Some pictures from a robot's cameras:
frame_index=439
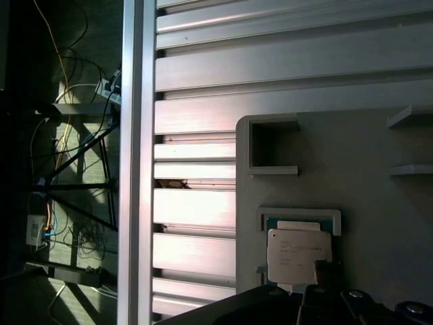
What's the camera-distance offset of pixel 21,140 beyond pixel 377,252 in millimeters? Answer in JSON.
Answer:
{"value_mm": 1162}
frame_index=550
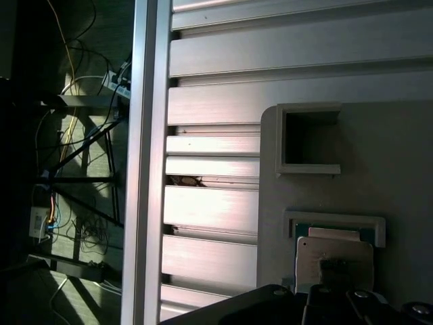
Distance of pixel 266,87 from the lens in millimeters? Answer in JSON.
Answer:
{"value_mm": 219}
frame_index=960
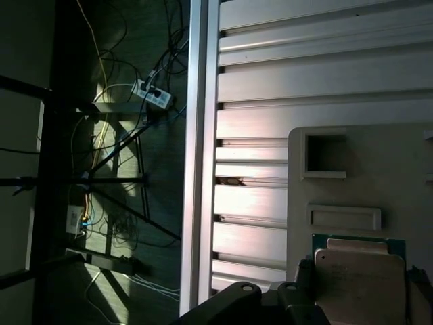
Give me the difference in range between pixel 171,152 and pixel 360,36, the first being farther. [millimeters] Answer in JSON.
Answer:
{"value_mm": 888}
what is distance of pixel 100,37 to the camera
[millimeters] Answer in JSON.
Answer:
{"value_mm": 1209}
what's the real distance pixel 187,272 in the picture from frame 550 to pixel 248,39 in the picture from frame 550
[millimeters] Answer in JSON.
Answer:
{"value_mm": 209}
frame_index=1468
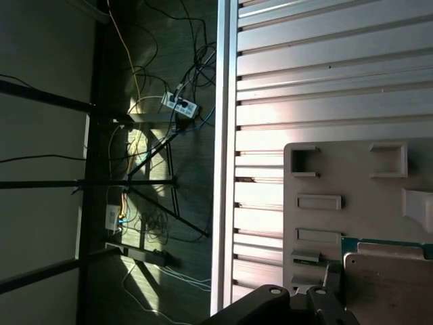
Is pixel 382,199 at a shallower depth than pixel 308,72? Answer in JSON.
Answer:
{"value": true}
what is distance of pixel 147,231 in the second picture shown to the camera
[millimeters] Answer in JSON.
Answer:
{"value_mm": 256}
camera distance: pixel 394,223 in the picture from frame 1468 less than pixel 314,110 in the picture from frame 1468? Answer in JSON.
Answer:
{"value": true}
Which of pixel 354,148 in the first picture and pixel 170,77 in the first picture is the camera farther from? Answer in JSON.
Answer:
{"value": "pixel 170,77 in the first picture"}
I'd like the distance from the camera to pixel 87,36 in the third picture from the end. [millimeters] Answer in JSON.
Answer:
{"value_mm": 1337}
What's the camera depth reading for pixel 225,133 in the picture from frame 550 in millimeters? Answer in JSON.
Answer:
{"value_mm": 235}
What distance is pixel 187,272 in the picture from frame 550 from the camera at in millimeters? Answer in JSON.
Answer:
{"value_mm": 238}
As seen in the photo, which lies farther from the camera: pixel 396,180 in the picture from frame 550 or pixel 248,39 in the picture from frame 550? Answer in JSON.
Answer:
{"value": "pixel 248,39 in the picture from frame 550"}
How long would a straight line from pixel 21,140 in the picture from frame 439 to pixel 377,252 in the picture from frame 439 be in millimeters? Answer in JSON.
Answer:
{"value_mm": 1628}
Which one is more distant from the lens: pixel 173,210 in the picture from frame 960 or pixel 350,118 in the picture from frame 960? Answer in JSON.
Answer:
{"value": "pixel 173,210 in the picture from frame 960"}
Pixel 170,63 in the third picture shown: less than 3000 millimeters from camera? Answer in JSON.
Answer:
{"value": true}
